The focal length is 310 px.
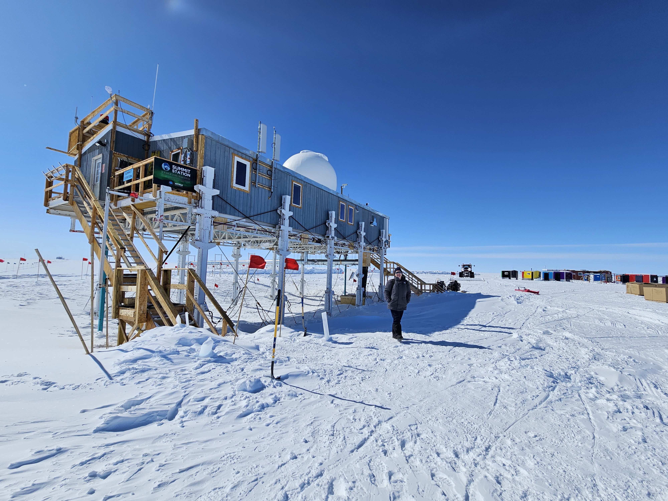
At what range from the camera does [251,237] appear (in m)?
20.6

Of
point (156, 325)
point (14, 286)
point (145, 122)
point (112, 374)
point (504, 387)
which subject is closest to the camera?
point (112, 374)

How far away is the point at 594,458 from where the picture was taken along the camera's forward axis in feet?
11.5

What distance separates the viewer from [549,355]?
7.60 m

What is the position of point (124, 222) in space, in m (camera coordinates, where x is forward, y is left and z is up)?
(15.35, 10.49, 1.41)

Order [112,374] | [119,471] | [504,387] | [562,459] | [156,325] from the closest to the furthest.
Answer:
1. [119,471]
2. [562,459]
3. [112,374]
4. [504,387]
5. [156,325]

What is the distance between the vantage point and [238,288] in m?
25.5

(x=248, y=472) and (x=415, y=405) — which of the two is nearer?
(x=248, y=472)

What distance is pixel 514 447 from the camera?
3.66 metres

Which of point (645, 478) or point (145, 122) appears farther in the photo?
point (145, 122)

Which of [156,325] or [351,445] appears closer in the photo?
[351,445]

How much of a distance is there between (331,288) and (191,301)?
10679 mm

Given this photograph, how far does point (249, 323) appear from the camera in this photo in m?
16.6

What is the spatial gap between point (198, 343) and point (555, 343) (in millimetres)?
9571

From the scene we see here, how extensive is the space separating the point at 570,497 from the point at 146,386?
5167 mm

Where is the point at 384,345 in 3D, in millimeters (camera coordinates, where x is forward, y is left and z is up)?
(8547, -1397, -2653)

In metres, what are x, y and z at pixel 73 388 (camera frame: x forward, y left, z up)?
(4.17, 3.54, -1.87)

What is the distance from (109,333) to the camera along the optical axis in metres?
13.9

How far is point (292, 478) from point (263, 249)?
85.4 feet

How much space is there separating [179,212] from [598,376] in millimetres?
14941

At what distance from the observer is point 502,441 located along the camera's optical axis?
378 cm

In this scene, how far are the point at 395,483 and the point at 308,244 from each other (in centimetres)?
2065

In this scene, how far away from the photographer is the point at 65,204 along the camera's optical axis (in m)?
14.0
